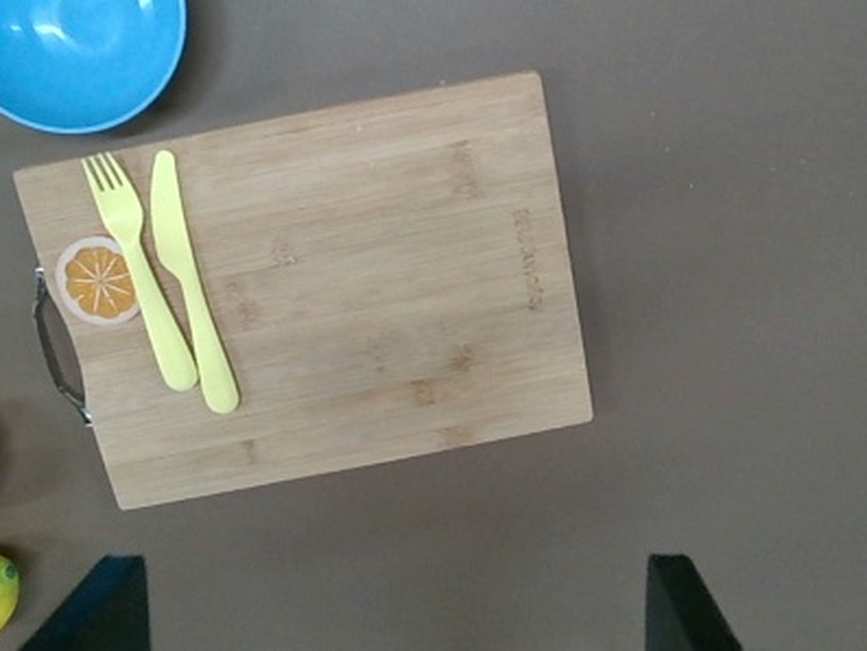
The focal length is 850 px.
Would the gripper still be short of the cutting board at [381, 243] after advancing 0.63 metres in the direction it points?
no
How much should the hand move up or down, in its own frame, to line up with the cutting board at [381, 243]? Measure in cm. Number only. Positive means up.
3.6
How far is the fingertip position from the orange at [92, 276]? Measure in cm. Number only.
42.5
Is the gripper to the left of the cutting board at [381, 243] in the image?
no
